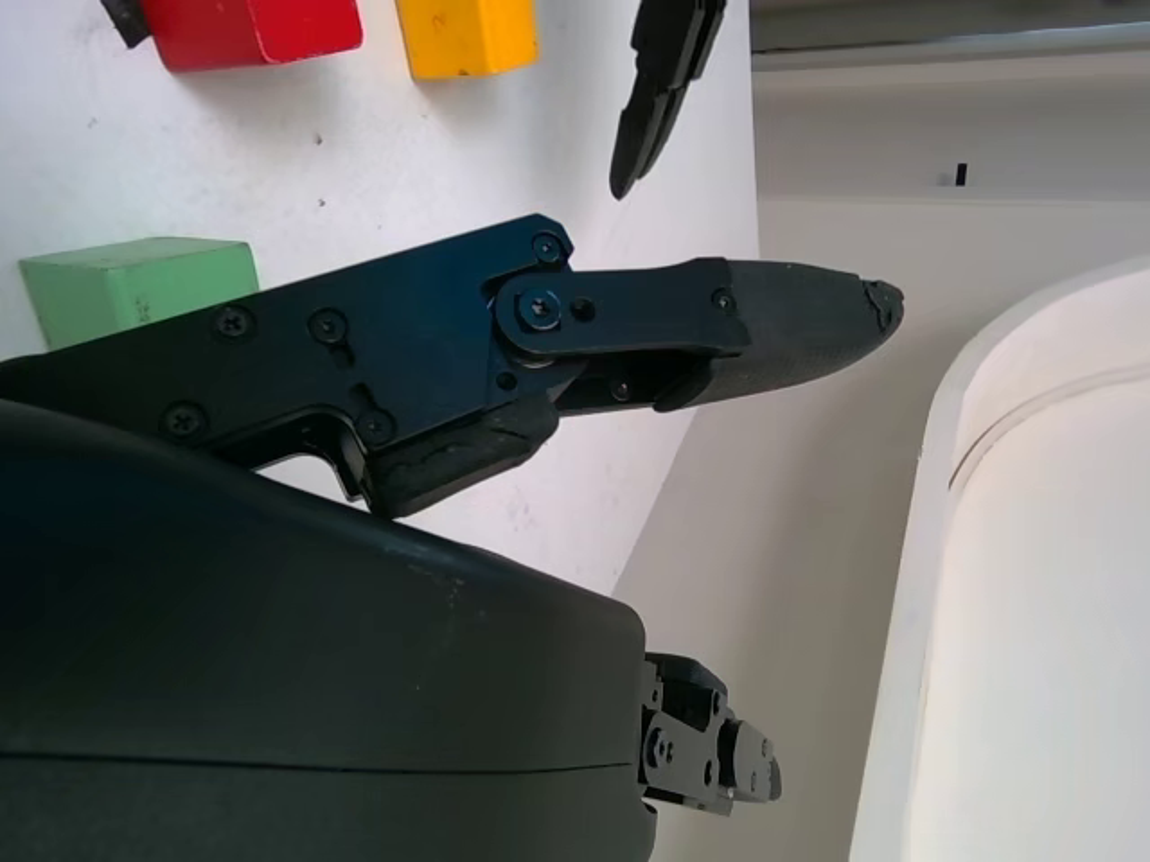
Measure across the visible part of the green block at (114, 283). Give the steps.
Real size: about 6.7 cm
Opposite edges: (32, 306), (249, 247)
Size in the image = sqrt((249 - 32)^2 + (306 - 247)^2) = 225 px
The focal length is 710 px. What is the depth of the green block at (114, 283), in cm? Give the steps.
Distance = focal length * real size / size in the image = 710 * 6.7 / 225 = 21.1 cm
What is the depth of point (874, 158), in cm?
201.4
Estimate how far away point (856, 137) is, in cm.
214.2
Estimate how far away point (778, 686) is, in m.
0.894
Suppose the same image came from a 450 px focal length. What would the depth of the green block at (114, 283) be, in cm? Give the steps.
Distance = focal length * real size / size in the image = 450 * 6.7 / 225 = 13.4 cm
